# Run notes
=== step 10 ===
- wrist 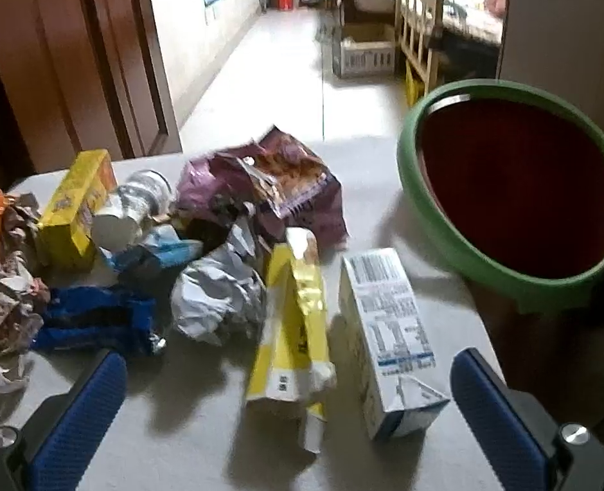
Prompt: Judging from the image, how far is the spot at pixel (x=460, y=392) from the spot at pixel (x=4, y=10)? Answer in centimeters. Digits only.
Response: 62.9

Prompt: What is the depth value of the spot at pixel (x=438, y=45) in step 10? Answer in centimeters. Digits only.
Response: 112.3

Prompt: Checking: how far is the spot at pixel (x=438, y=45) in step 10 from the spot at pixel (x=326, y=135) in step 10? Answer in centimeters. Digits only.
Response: 51.7

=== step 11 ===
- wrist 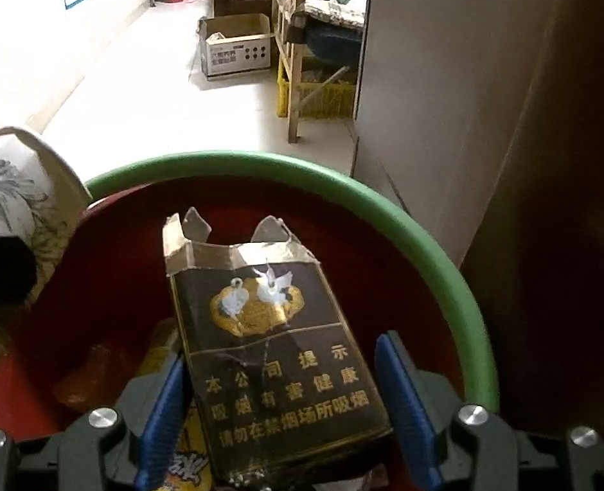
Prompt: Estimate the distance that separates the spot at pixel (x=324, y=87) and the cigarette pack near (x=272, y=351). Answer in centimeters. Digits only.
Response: 115.6

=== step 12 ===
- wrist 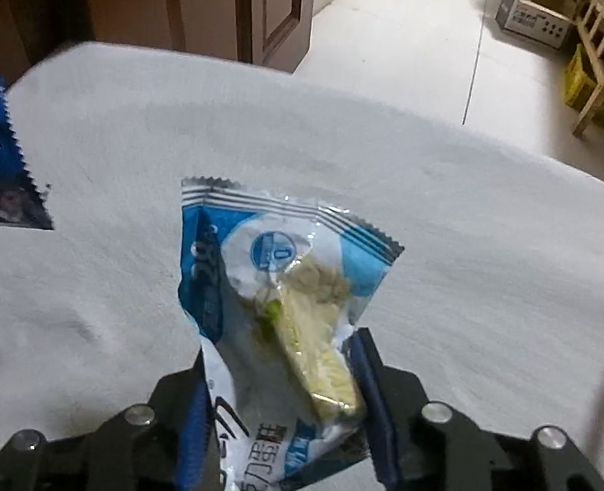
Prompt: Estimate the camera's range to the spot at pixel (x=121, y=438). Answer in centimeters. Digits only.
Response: 6.8

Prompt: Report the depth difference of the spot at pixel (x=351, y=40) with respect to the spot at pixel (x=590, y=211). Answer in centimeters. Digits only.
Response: 89.4

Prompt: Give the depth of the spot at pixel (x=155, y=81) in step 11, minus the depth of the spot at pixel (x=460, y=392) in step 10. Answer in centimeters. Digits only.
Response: 145.4

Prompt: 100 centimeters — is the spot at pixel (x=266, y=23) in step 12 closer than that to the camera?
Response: yep

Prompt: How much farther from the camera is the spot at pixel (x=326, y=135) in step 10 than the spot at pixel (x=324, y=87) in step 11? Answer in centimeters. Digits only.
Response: 24.4

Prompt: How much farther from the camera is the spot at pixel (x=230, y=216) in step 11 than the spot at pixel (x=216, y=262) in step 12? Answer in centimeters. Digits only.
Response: 10.5

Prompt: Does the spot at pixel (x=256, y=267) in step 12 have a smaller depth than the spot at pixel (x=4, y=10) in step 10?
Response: yep

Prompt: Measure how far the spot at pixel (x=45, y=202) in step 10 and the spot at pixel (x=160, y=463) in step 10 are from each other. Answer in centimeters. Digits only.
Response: 35.6

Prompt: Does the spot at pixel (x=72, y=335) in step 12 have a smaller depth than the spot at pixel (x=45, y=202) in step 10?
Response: yep

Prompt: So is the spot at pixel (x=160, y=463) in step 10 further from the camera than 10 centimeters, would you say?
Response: yep

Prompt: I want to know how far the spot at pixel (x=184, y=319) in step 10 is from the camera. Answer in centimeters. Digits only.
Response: 22.5

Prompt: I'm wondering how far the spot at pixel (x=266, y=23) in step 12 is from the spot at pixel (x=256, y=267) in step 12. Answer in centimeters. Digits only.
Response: 73.8

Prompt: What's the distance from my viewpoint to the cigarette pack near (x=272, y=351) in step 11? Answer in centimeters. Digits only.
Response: 11.1

